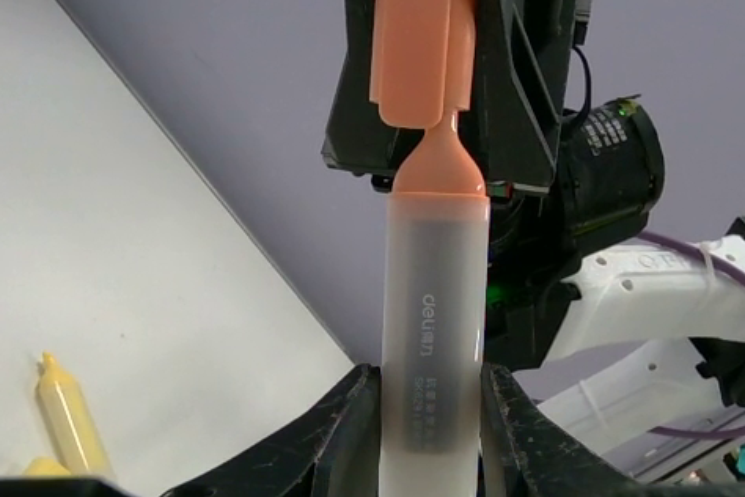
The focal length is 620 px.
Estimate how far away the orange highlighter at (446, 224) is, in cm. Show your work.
Actual size ≈ 2.3 cm
Endpoints: (388, 226), (487, 224)
Apparent size = √((487 − 388)² + (226 − 224)²) = 99 px
Distance from the camera = focal length × actual size ÷ apparent size = 620 × 2.3 ÷ 99 = 14.4 cm
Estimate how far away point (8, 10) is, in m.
0.592
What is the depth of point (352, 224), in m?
0.786
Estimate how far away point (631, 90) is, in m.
0.700
